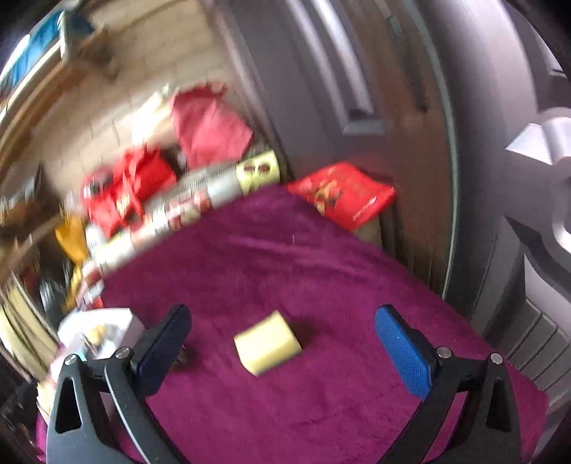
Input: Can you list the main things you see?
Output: Yellow block, purple cloth, red packets, white container, grey appliance
Input: Estimate depth: the spot at pixel (x=224, y=351). (in cm) Roughly is fine. Don't use digits.
Output: twenty-four centimetres
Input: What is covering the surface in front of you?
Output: The surface is covered with a dark purple cloth.
Input: By how much does the camera's distance to the spot at pixel (x=358, y=81) exceed its distance to the spot at pixel (x=352, y=368) in cm? Roughly is fine. Don't use digits.
Output: twenty-seven centimetres
Input: So how far is the yellow sponge block located at (x=268, y=343) from the spot at pixel (x=352, y=368) in cm? Roughly is fine. Don't use digits.
Output: nine centimetres
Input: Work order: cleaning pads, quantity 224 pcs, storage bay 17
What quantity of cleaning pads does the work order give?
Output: 224 pcs
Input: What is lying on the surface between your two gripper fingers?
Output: A pale yellow block
Input: Find the distance between the yellow sponge block located at (x=268, y=343) and the camera. (in cm) Roughly is fine. Don't use digits.
Output: twenty centimetres
